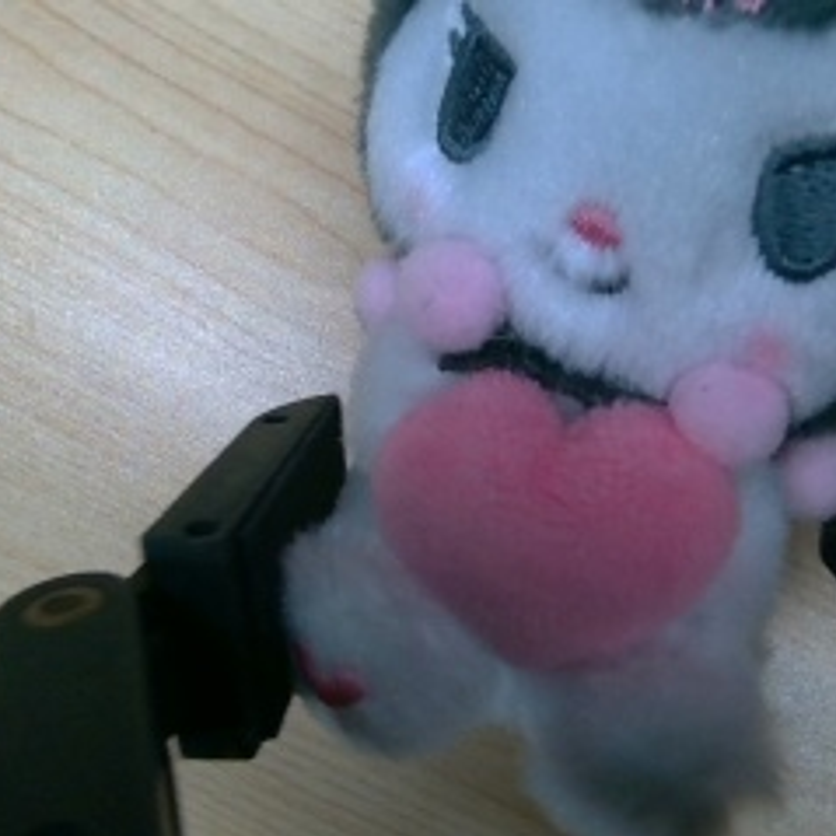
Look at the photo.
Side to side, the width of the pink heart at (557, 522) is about 1.0 inches.
